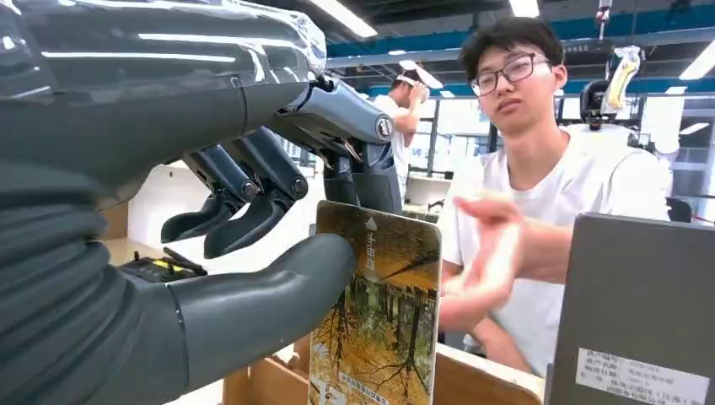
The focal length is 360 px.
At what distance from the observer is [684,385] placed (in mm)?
211

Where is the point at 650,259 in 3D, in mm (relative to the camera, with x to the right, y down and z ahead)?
(165, 32, 206)

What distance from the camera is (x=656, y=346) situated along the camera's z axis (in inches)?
8.38

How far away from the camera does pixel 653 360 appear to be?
0.215 meters

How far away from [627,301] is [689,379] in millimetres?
53

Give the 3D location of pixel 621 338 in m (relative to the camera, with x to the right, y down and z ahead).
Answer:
(0.160, 0.083, 0.221)

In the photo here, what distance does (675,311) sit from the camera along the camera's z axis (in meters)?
0.204

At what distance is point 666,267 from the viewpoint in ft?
0.665

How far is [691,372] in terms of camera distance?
0.680 feet

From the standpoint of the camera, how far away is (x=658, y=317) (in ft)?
0.687

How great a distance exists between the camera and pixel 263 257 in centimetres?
59.6

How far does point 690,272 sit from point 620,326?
49mm

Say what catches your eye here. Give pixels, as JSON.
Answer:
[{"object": "card", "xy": [376, 308]}]
